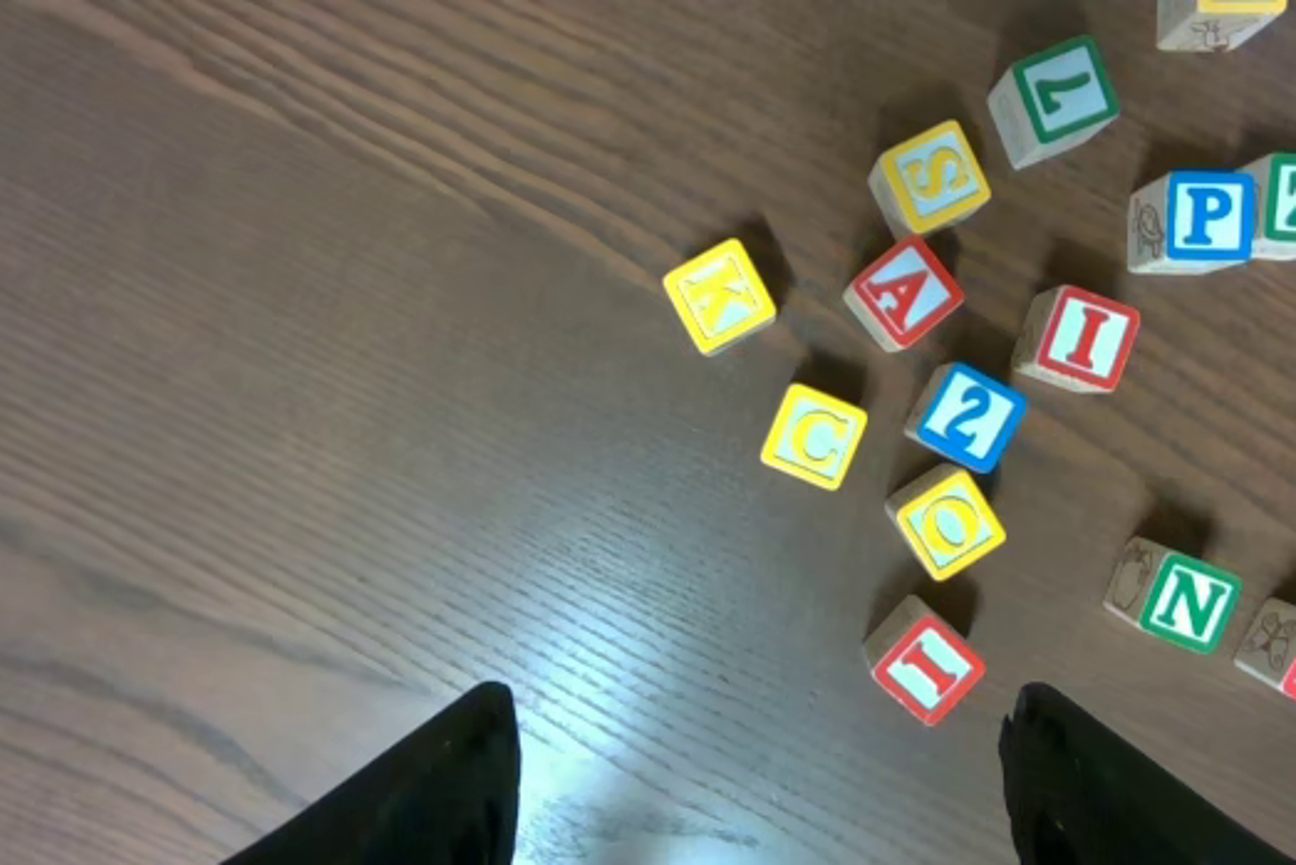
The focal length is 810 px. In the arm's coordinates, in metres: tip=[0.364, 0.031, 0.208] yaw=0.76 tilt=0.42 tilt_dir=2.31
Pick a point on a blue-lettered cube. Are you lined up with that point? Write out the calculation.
Blue-lettered cube: pixel (965, 417)
Where the gripper would land: (744, 514)
Error right in the picture ≈ 0.076 m
Error up in the picture ≈ 0.038 m
Picture right, in the arm's axes = (cos(yaw), sin(yaw)) = (cos(0.76), sin(0.76)) = (0.725, 0.689)
Picture up, in the arm's axes = (-sin(yaw), cos(yaw)) = (-0.689, 0.725)
Move = error right · picture right + error up · picture up = 0.076 · (0.725, 0.689) + 0.038 · (-0.689, 0.725) = (0.029, 0.080) m
Goal = tip + move = (0.364, 0.031) + (0.029, 0.080) = (0.393, 0.111) m
Distance to move = √(0.029² + 0.080²) = 0.085 m
Lined up (within 0.02 m)? 0.085 ≥ 0.02, so no
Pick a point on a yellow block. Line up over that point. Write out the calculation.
Yellow block: pixel (717, 293)
Where the gripper would land: (744, 514)
Error right in the picture ≈ -0.010 m
Error up in the picture ≈ 0.080 m
Picture right, in the arm's axes = (cos(yaw), sin(yaw)) = (cos(0.76), sin(0.76)) = (0.725, 0.689)
Picture up, in the arm's axes = (-sin(yaw), cos(yaw)) = (-0.689, 0.725)
Move = error right · picture right + error up · picture up = -0.010 · (0.725, 0.689) + 0.080 · (-0.689, 0.725) = (-0.062, 0.051) m
Goal = tip + move = (0.364, 0.031) + (-0.062, 0.051) = (0.302, 0.082) m
Distance to move = √((-0.062)² + 0.051²) = 0.080 m
Already lined up (within 0.02 m)? 0.080 ≥ 0.02, so no
